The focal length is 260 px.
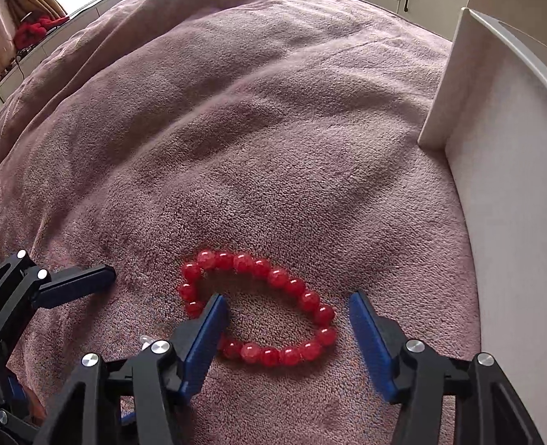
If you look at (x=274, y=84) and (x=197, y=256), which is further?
(x=274, y=84)

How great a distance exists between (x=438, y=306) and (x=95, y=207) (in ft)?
0.704

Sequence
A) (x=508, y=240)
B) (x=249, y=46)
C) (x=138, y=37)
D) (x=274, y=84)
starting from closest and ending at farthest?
(x=508, y=240), (x=274, y=84), (x=249, y=46), (x=138, y=37)

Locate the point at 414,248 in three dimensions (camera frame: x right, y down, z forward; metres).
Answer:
(0.069, 0.013, 0.112)

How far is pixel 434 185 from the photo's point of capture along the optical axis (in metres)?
0.126

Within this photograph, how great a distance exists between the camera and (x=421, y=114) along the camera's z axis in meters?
0.143

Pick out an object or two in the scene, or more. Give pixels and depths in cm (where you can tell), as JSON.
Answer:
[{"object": "white open tray", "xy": [530, 220]}, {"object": "red bead bracelet", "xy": [257, 307]}, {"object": "blanket", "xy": [248, 121], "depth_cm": 15.7}]

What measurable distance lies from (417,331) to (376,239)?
0.049m

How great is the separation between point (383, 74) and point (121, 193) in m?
0.211

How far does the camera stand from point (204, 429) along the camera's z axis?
8.9cm

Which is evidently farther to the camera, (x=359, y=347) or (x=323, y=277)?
(x=323, y=277)

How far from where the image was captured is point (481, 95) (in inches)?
3.08

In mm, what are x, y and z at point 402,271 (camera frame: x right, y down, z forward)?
(61, 23, 108)

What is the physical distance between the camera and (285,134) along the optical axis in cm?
15.0

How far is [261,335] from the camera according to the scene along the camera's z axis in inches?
4.29

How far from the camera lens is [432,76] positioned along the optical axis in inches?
6.24

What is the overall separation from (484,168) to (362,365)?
11.0cm

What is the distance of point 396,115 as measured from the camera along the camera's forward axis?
0.147 meters
